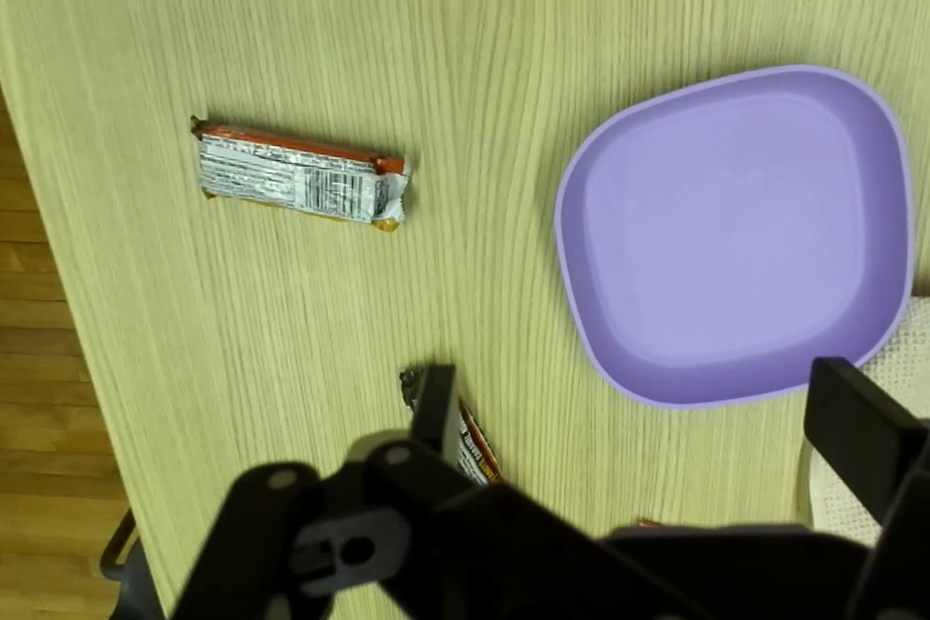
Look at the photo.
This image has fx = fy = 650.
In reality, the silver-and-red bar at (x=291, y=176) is 39mm wide.
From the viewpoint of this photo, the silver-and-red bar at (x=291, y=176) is 357mm away.
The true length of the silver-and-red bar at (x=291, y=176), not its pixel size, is 113mm.
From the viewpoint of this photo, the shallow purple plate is 380mm away.
